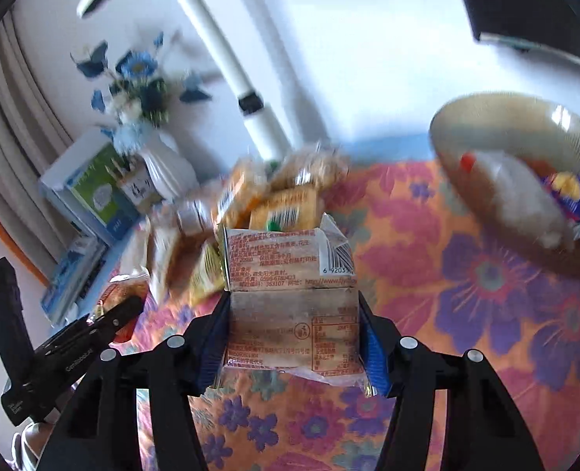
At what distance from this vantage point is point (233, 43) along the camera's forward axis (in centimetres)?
27.5

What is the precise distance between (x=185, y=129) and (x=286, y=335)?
0.47 metres

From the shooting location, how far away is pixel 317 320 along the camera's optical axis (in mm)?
98

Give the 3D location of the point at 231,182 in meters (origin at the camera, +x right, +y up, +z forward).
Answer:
(-0.062, 0.055, 0.245)

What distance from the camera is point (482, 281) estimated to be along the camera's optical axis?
0.448 ft

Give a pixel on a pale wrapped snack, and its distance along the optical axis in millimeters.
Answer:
[293,298], 101 millimeters

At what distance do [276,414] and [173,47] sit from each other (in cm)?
51.5

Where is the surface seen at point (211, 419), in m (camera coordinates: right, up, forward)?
(-0.063, -0.147, 0.144)

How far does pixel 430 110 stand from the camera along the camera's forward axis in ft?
0.89

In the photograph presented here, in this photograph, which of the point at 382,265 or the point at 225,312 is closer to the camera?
the point at 225,312

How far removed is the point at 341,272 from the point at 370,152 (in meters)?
0.27

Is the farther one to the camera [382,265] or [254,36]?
[254,36]

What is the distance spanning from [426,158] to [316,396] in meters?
0.28

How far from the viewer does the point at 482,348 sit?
0.350 feet

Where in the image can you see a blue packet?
[578,197]

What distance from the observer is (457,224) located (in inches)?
7.01

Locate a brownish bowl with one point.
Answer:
(484, 103)

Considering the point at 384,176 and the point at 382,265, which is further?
the point at 384,176

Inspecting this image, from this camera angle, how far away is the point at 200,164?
1.617 feet

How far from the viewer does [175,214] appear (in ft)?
1.00
